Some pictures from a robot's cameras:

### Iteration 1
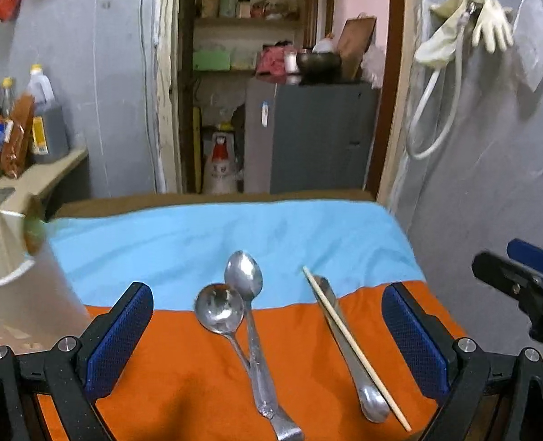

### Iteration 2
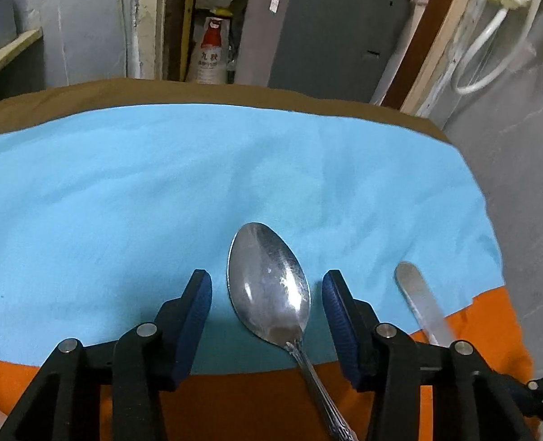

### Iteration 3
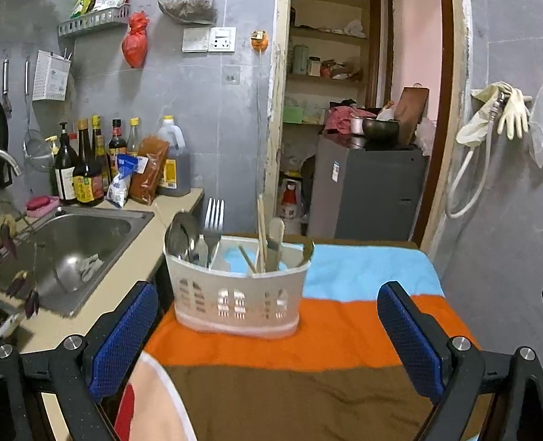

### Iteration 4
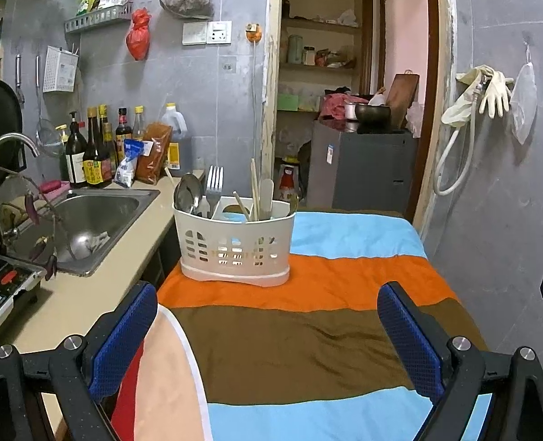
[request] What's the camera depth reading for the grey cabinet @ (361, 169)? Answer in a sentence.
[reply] The grey cabinet @ (361, 169) lies at roughly 1399 mm from the camera.
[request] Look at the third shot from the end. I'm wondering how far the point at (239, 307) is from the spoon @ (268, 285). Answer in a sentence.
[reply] From the spoon @ (268, 285) to the point at (239, 307) it is 16 mm.
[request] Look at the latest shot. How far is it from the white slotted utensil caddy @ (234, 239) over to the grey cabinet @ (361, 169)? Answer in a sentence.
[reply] The vector from the white slotted utensil caddy @ (234, 239) to the grey cabinet @ (361, 169) has a length of 1167 mm.
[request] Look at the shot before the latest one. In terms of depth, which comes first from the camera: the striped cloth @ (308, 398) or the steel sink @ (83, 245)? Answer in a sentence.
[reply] Of the striped cloth @ (308, 398) and the steel sink @ (83, 245), the lower depth value goes to the striped cloth.
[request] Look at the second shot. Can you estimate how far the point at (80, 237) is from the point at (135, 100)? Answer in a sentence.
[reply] Going straight from the point at (135, 100) to the point at (80, 237) covers 98 mm.
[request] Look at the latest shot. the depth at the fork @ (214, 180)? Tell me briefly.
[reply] The fork @ (214, 180) appears at a camera distance of 452 mm.
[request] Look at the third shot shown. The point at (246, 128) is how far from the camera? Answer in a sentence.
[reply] The point at (246, 128) has a depth from the camera of 868 mm.
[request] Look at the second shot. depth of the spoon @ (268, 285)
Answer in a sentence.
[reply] The estimated depth of the spoon @ (268, 285) from the camera is 117 mm.
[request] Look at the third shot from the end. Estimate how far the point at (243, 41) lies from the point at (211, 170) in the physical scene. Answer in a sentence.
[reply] distance from the point at (211, 170) to the point at (243, 41) is roughly 1271 mm
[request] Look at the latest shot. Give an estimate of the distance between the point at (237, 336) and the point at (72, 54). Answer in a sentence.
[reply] The actual distance between the point at (237, 336) and the point at (72, 54) is close to 1019 mm.
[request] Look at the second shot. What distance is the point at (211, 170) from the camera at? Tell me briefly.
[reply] The point at (211, 170) sits 139 mm from the camera.
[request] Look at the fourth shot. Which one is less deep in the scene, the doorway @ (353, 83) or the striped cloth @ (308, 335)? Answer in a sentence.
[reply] Of the doorway @ (353, 83) and the striped cloth @ (308, 335), nearest the camera position is the striped cloth.
